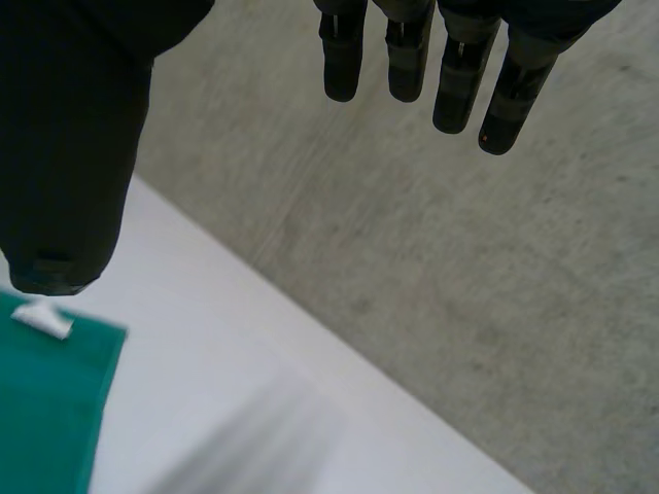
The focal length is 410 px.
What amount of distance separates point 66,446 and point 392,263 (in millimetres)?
491

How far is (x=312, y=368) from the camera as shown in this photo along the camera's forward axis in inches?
22.12

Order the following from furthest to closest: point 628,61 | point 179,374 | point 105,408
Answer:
point 628,61 > point 179,374 > point 105,408

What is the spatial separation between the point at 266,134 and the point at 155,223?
24.5 centimetres

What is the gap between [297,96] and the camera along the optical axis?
697mm

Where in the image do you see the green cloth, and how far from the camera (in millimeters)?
(45, 412), 300 millimeters

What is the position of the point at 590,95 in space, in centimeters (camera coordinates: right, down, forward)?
(36.4, -20.5, 55.3)

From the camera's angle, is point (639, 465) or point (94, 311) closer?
point (94, 311)

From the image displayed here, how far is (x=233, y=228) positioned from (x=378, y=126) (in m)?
0.322

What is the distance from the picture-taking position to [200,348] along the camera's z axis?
18.25 inches

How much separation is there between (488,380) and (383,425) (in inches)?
7.80

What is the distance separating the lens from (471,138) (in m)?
0.609

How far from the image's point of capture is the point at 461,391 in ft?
2.106

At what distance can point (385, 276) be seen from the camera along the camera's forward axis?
0.669 meters

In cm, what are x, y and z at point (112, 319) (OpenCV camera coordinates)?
(-22.4, 8.0, 42.3)

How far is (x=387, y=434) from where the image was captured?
0.526m

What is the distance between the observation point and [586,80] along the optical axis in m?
0.553

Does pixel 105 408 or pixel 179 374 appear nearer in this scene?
pixel 105 408
